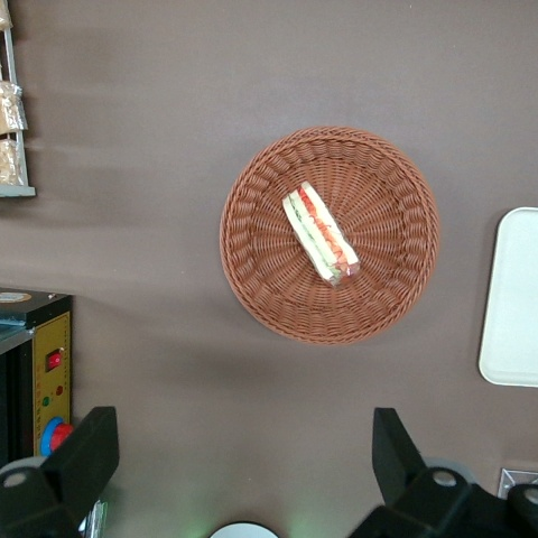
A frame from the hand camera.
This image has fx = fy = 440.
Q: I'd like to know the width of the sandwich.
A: For the sandwich, the width is 5.0 centimetres.
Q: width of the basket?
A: In reality, the basket is 29.1 centimetres wide.
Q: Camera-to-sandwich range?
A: In camera coordinates, the sandwich has a depth of 54.1 centimetres.
